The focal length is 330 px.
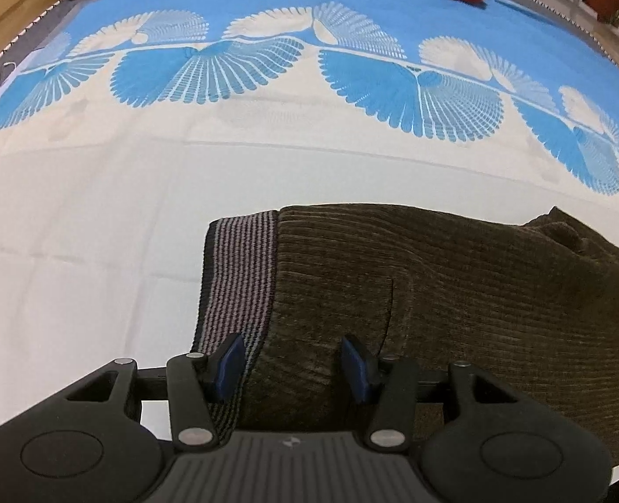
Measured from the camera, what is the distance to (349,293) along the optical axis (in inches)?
6.31

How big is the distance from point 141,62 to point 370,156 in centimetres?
35.0

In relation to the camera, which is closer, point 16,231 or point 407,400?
point 407,400

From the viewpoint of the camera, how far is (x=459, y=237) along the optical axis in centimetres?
18.2

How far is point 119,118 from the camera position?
31.6 centimetres

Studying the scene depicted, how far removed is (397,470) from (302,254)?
12.2 cm

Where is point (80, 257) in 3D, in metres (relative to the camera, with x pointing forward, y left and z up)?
(0.241, 0.203, -0.003)

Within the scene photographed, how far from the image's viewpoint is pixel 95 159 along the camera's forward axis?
28.8cm

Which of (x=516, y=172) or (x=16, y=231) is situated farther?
(x=516, y=172)

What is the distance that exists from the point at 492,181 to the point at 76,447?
38.7cm

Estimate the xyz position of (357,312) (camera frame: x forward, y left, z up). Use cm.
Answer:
(15.8, -2.3, -3.0)

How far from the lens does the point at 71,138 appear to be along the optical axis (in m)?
0.301

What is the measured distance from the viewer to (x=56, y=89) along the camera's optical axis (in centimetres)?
34.7

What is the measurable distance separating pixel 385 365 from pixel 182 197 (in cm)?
23.5

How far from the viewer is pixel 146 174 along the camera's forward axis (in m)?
0.283

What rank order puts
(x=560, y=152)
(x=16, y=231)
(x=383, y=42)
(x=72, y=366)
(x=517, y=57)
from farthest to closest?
1. (x=517, y=57)
2. (x=383, y=42)
3. (x=560, y=152)
4. (x=16, y=231)
5. (x=72, y=366)

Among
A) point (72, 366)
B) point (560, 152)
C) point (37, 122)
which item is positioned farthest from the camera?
point (560, 152)

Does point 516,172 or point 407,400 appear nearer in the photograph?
point 407,400

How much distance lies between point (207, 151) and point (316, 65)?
0.193m

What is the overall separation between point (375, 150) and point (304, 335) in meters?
0.228

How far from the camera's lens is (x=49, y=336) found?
0.208 metres

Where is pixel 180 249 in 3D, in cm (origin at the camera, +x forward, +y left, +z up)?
(25.3, 10.4, 0.2)

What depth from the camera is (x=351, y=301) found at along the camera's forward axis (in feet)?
0.522
